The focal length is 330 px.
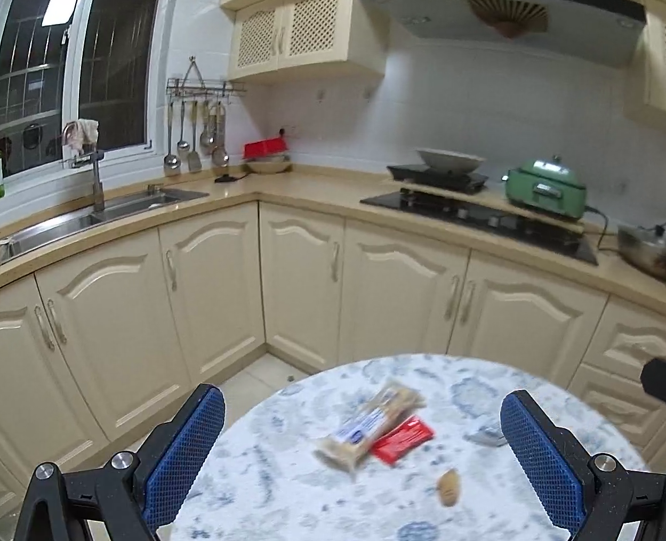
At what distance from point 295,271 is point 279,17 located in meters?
1.24

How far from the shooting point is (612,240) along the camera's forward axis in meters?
0.94

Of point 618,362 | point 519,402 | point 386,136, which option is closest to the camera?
point 519,402

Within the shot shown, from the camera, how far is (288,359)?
148.0 cm

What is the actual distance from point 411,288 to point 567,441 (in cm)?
96.6

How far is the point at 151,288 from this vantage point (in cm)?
99.5

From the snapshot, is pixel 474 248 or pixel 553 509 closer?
pixel 553 509

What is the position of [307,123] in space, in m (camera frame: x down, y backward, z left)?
(-0.806, -1.720, 0.149)

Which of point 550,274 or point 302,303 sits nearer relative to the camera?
point 550,274

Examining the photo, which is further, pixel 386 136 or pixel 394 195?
pixel 386 136

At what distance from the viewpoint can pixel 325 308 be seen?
4.081 feet

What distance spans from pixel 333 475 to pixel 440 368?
0.22 meters

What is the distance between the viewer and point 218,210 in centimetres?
114.8

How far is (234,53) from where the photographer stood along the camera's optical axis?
1492mm

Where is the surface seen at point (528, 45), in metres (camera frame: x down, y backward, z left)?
(-0.964, -0.986, -0.771)

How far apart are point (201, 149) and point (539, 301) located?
1.64 meters

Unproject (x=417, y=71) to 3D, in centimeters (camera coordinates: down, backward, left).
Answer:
(-92.0, -131.3, -35.9)

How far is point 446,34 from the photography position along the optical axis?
1.14 meters

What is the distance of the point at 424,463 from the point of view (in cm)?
28.5

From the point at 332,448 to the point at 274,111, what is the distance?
1918 mm

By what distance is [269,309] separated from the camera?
1.43m

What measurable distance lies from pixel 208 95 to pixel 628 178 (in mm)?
1969

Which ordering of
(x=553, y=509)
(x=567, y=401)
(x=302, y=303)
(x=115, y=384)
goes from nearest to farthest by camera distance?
(x=553, y=509) → (x=567, y=401) → (x=115, y=384) → (x=302, y=303)
